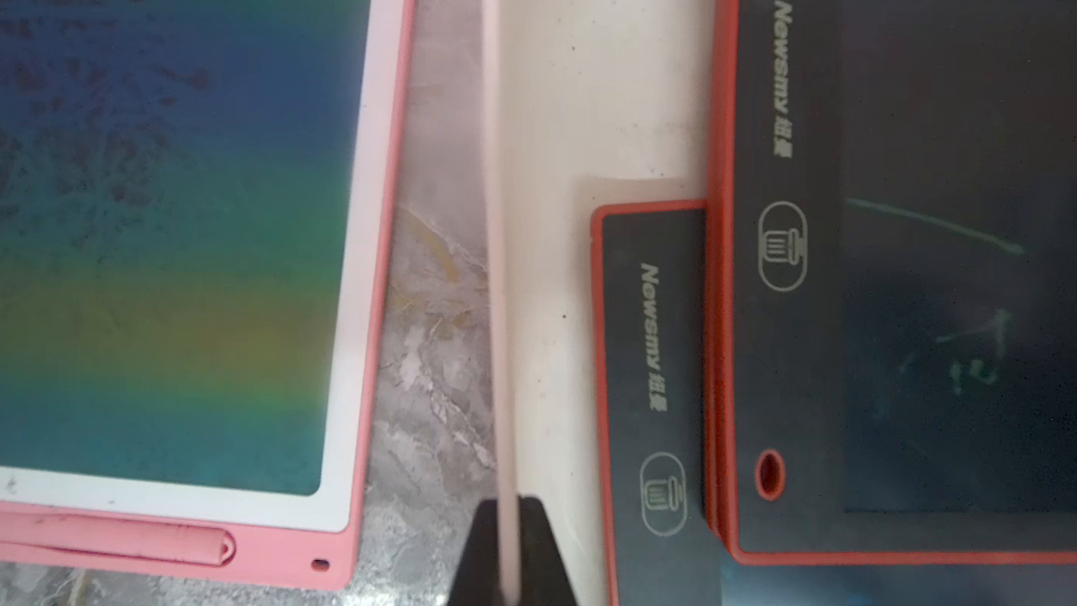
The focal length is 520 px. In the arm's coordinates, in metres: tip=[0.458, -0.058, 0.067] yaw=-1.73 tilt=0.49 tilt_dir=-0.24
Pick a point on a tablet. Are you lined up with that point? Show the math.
Tablet: at (978, 389)
Where the gripper would land: (504, 428)
Offset right in the picture ≈ 0.122 m
Offset up in the picture ≈ 0.012 m
Picture right, in the arm's axes = (cos(yaw), sin(yaw)) = (cos(-1.73), sin(-1.73)) = (-0.159, -0.987)
Picture up, in the arm's axes = (-sin(yaw), cos(yaw)) = (0.987, -0.159)
Move = offset right × picture right + offset up × picture up = 0.122 × (-0.159, -0.987) + 0.012 × (0.987, -0.159) = (-0.008, -0.122) m
Target = tip + move = (0.458, -0.058) + (-0.008, -0.122) = (0.450, -0.180) m
Distance to move = √((-0.008)² + (-0.122)²) = 0.122 m
Lined up (within 0.02 m)? 0.122 ≥ 0.02, so no
